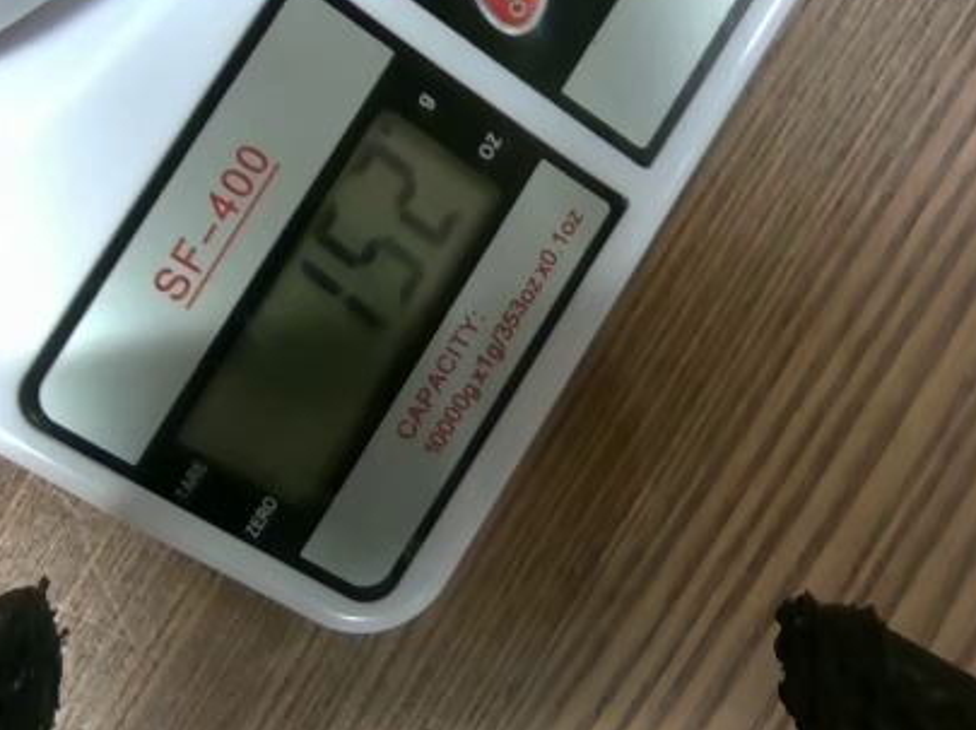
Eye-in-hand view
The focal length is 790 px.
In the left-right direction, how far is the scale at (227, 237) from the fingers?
27mm left.
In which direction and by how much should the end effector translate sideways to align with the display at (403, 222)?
4mm left.
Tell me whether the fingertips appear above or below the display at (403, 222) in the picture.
Below.
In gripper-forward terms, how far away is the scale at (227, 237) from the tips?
About 27mm.
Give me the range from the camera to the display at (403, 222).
About 105mm.
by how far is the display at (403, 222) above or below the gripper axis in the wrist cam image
43mm up.
